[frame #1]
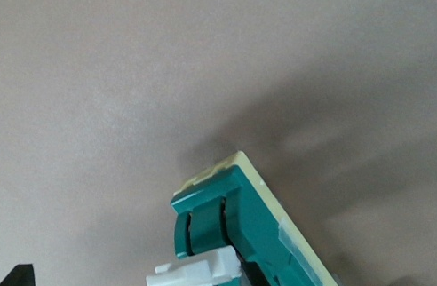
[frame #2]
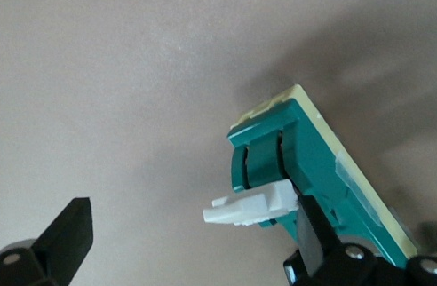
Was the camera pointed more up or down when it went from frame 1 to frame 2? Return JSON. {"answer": "down"}
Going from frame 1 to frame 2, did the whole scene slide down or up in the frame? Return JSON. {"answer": "up"}
